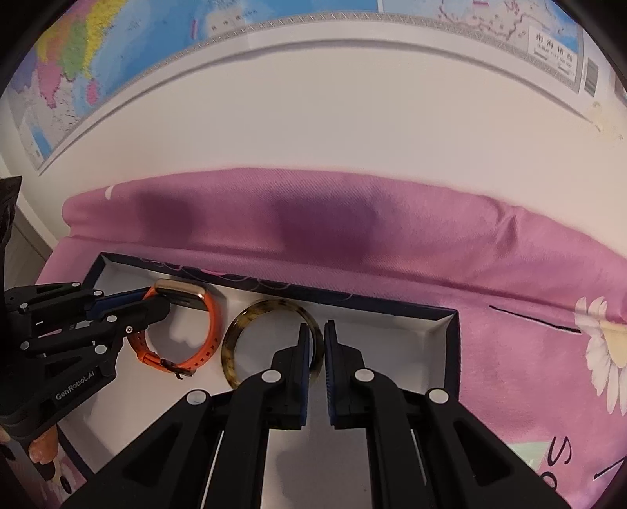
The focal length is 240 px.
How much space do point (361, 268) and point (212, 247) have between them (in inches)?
5.75

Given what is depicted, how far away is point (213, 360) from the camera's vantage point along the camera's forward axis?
135 mm

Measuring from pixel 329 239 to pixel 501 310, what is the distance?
0.140 meters

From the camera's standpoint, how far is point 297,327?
14.3 centimetres

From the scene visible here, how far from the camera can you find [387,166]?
151mm

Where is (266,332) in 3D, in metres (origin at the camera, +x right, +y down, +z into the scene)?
(-0.030, 0.038, 0.143)

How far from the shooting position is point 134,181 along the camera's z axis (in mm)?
214

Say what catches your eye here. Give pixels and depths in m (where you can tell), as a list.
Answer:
- gold case (184, 329): 0.148 m
- map (98, 47)
- tortoiseshell bangle (270, 337)
- pink flowered cloth (510, 274): 0.150 m

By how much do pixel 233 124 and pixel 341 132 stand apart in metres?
0.082

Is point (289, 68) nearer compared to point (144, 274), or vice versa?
point (289, 68)

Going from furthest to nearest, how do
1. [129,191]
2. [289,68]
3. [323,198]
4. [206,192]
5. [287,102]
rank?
1. [129,191]
2. [206,192]
3. [323,198]
4. [287,102]
5. [289,68]

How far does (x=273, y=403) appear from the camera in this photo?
65 millimetres

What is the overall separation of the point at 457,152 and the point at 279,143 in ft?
0.413

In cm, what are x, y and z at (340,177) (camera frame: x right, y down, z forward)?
(1.8, -6.6, 16.0)

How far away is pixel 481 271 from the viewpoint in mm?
160

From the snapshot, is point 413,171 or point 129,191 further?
point 129,191

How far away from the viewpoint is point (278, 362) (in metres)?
0.086

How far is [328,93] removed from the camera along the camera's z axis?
11.8cm
